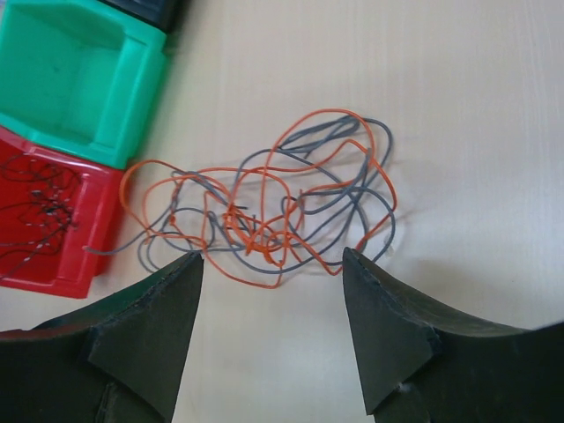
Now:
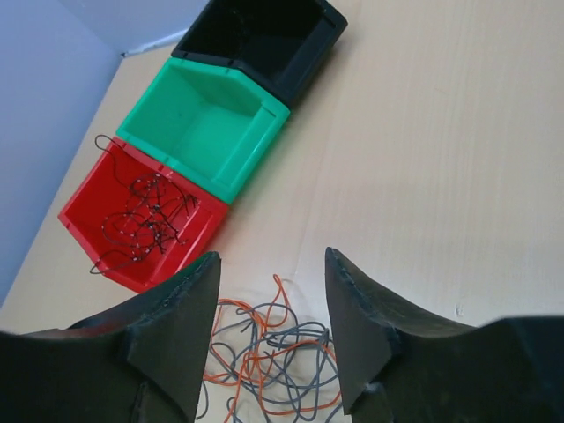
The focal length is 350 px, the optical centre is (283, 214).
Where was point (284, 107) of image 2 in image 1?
[154, 29]
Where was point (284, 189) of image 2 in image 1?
[182, 136]
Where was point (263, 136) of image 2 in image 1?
[138, 75]
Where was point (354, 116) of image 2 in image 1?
[243, 22]
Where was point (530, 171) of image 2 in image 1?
[457, 45]
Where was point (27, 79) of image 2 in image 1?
out of view
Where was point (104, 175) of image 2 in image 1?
out of view
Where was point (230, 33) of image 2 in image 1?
out of view
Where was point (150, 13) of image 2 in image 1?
out of view
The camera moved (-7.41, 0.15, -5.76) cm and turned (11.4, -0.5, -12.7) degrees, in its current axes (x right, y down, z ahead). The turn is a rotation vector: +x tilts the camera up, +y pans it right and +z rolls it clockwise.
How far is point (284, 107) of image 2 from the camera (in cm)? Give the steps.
Match in image 1: (154, 29)
Lens distortion: small
With the camera's turn undone = (154, 29) rotated by (-11.4, 0.5, 12.7) degrees = (201, 90)
Shift in x = 201 - 284 = -83 px
Pixels from centre = 201 - 283 = -82 px
Depth = (focal length * move right - pixels from centre * move ahead) / shift = (350 * (-7.41) - (-82) * (-5.76)) / (-83) = (-2593.5 - 472.32) / (-83) = -3065.82 / (-83) = 36.9 cm
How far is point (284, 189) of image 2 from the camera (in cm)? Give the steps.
Match in image 1: (182, 136)
Lens distortion: small
With the camera's turn undone = (182, 136) rotated by (-11.4, 0.5, 12.7) degrees = (200, 187)
Shift in x = 200 - 284 = -84 px
Pixels from centre = 200 - 283 = -83 px
Depth = (focal length * move right - pixels from centre * move ahead) / shift = (350 * (-7.41) - (-83) * (-5.76)) / (-84) = (-2593.5 - 478.08) / (-84) = -3071.58 / (-84) = 36.6 cm
